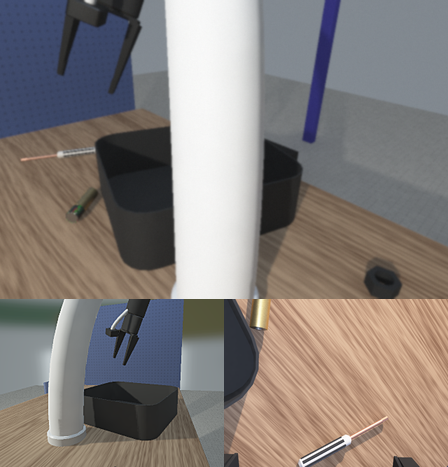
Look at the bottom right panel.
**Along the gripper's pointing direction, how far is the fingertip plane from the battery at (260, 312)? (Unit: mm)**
143 mm

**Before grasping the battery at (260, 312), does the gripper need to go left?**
Yes

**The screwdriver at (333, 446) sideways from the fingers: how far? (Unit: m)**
0.011 m to the right

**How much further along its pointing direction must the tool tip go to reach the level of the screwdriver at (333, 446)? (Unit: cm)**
14.8 cm

